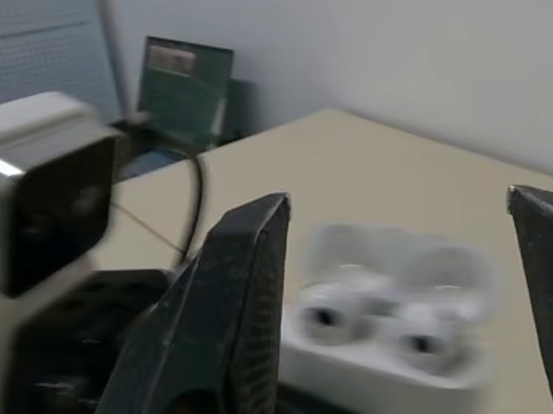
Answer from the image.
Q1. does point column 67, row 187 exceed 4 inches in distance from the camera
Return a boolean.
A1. True

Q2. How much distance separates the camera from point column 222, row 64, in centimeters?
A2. Approx. 103.8 centimeters

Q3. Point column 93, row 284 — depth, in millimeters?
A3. Approx. 197 millimeters

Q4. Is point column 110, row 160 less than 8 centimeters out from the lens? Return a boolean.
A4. False

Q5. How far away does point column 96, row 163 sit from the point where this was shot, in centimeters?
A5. Approx. 17.6 centimeters

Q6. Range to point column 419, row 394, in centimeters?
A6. Approx. 13.3 centimeters

